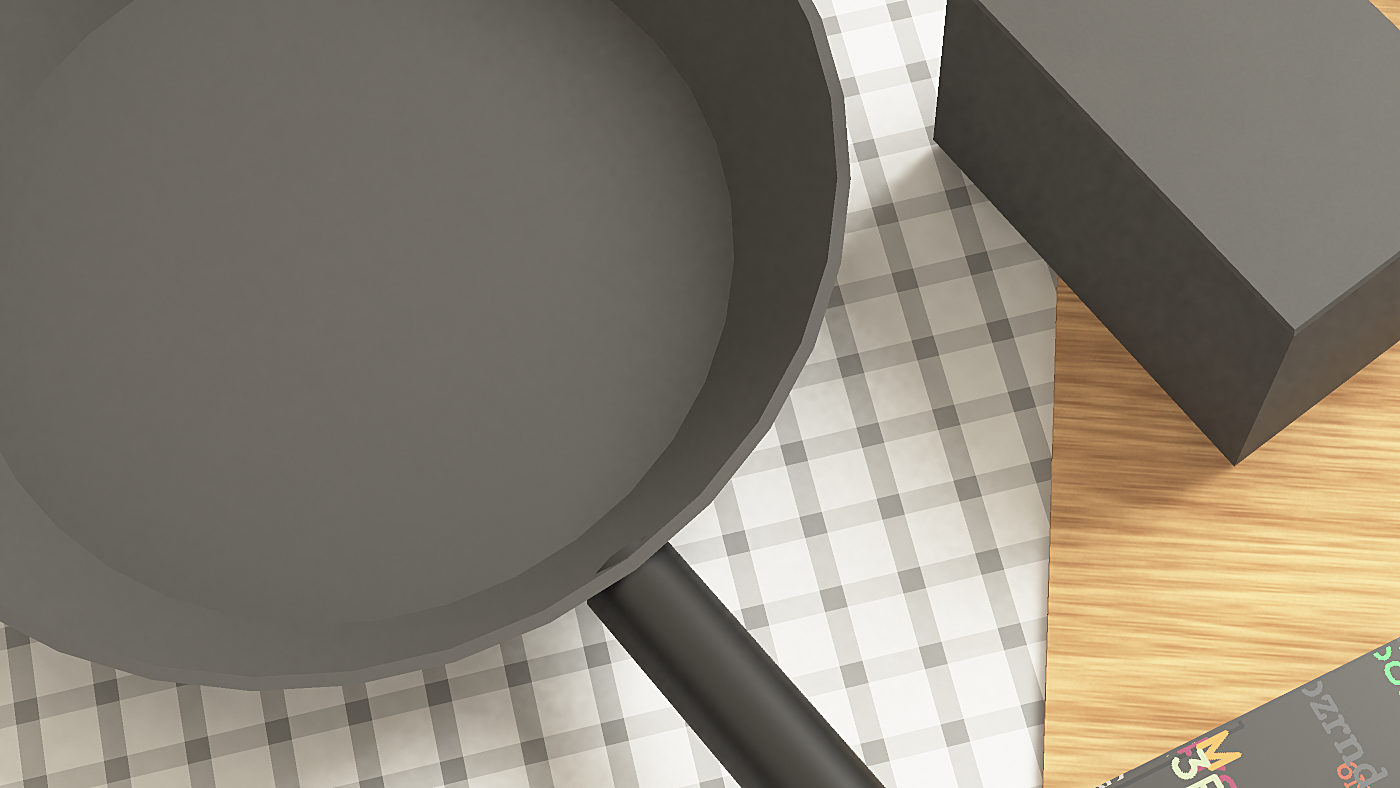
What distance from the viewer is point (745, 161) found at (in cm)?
55.8

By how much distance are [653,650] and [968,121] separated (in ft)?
0.492

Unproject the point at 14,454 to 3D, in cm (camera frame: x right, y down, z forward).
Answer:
(-15.9, 1.4, 54.6)

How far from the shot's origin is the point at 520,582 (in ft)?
1.707

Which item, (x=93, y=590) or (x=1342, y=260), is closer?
(x=1342, y=260)

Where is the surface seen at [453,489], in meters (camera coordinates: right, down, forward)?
(-0.056, 0.022, 0.538)

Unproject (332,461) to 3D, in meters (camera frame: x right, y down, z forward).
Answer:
(-0.085, 0.016, 0.542)

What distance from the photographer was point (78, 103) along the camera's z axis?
22.92 inches

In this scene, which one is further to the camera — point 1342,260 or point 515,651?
point 515,651

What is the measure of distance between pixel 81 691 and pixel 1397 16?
13.87 inches

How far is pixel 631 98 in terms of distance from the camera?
0.576 meters

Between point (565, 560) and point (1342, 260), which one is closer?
point (1342, 260)

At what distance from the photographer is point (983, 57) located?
513 millimetres

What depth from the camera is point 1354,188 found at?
47.8 cm

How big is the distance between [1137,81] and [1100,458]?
0.092 m

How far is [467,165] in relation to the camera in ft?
1.872

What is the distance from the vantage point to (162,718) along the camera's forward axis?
524 millimetres

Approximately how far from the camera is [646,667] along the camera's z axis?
1.582 ft

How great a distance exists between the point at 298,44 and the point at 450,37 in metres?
0.038

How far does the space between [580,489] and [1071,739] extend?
0.123 metres

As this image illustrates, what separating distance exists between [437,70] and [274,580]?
136 mm
